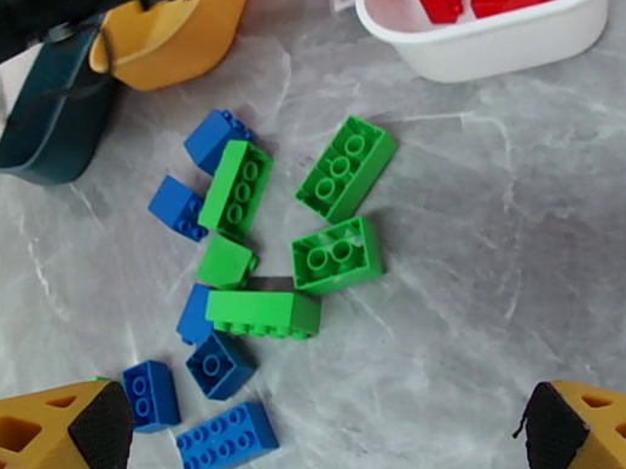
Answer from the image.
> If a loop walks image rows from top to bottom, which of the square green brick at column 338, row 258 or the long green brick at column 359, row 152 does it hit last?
the square green brick
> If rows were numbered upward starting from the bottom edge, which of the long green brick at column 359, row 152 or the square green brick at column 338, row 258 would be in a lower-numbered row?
the square green brick
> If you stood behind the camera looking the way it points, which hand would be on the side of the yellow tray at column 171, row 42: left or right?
left
